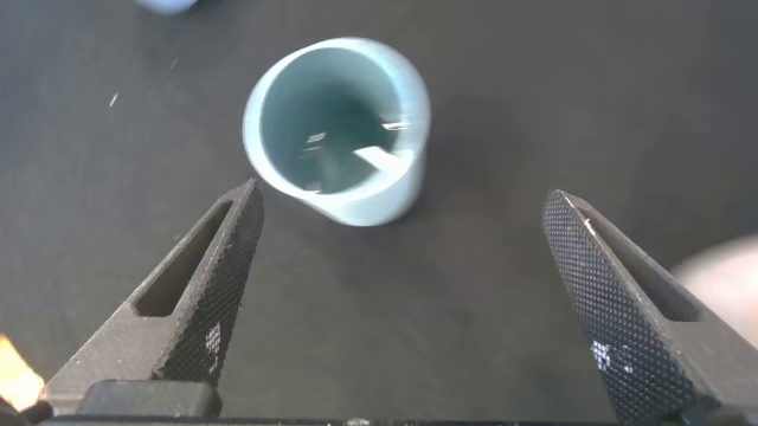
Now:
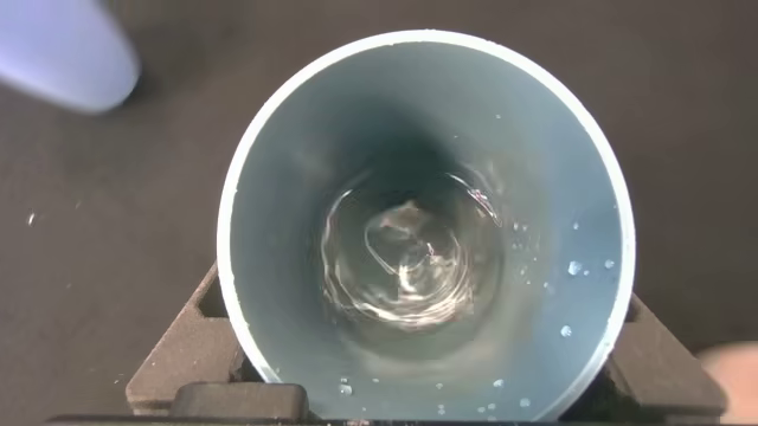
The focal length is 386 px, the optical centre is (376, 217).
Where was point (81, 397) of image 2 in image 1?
[147, 247]
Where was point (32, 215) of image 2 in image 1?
[114, 98]
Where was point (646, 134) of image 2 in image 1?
[667, 63]
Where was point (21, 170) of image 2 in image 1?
[105, 61]
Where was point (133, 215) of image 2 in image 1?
[195, 105]
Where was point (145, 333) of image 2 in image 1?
[199, 201]
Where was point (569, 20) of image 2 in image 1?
out of view
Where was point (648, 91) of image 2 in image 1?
[677, 22]
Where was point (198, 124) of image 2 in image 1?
[255, 29]
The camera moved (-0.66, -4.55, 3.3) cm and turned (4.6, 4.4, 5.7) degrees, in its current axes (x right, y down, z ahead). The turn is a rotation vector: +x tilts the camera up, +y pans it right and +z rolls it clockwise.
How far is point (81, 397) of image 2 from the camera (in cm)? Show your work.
Match in image 1: (147, 247)
Lens distortion: small
Without the rotation = (147, 247) rotated by (-4.6, -4.4, -5.7) degrees = (108, 306)
Disparity in y = 306 − 397 = -91 px
Pixels from centre = 306 − 217 = 89 px
Depth = (focal length × move down − pixels from centre × move ahead) / disparity = (386 × (-4.55) − 89 × 3.3) / (-91) = (-1756.3 − 293.7) / (-91) = -2050 / (-91) = 22.5 cm
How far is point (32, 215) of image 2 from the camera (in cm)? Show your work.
Match in image 1: (114, 98)
Lens distortion: small
Without the rotation = (114, 98) rotated by (-4.6, -4.4, -5.7) degrees = (64, 154)
Disparity in y = 154 − 215 = -61 px
Pixels from centre = 154 − 217 = -63 px
Depth = (focal length × move down − pixels from centre × move ahead) / disparity = (386 × (-4.55) − (-63) × 3.3) / (-61) = (-1756.3 − (-207.9)) / (-61) = -1548.4 / (-61) = 25.4 cm
